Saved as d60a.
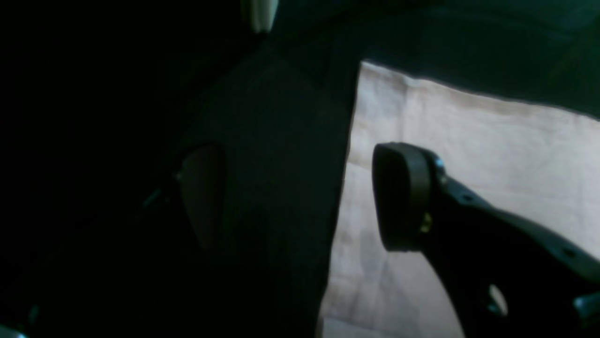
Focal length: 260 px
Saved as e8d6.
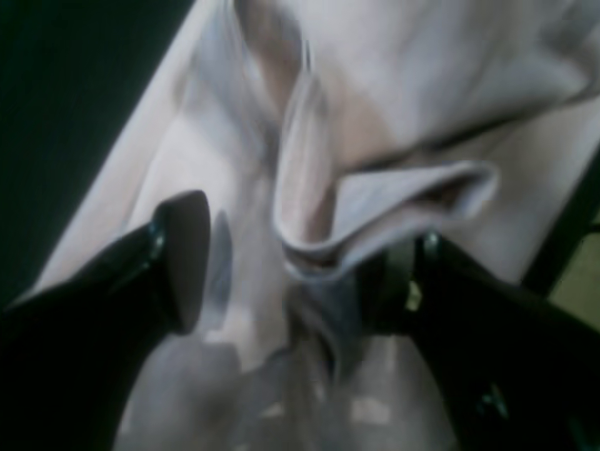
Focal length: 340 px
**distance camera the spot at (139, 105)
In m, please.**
about 0.137 m

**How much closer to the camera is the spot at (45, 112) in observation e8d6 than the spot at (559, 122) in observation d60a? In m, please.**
0.146 m

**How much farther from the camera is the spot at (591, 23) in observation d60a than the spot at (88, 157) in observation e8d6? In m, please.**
0.171 m

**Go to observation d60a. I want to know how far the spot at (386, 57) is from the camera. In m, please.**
about 0.289 m

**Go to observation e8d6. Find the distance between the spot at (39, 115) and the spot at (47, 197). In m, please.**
about 0.034 m

